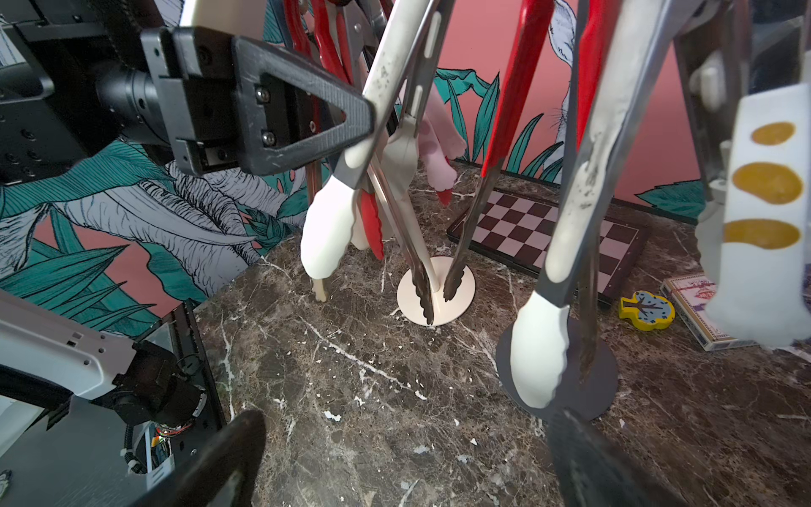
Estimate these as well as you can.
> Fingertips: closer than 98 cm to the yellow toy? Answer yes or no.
yes
